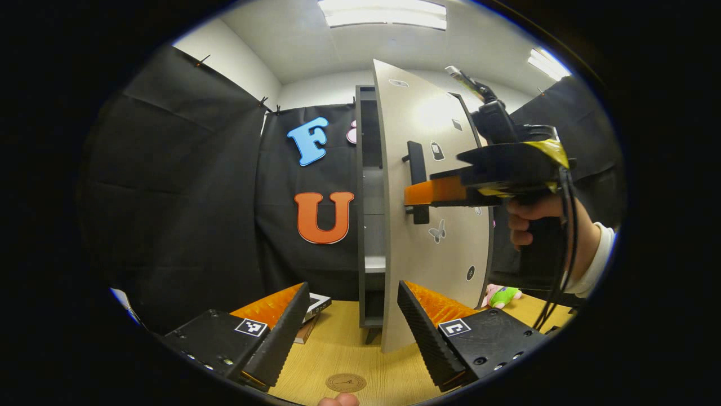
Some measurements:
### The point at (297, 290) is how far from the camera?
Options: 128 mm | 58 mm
128 mm

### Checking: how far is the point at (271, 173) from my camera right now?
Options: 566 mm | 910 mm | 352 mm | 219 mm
910 mm

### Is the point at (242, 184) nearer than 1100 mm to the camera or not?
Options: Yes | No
Yes

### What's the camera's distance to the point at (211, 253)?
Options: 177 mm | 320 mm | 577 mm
577 mm

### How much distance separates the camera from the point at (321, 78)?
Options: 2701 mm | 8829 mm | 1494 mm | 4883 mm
1494 mm

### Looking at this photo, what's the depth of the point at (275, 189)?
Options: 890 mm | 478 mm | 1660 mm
890 mm

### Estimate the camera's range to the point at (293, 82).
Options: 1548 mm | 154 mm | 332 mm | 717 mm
1548 mm

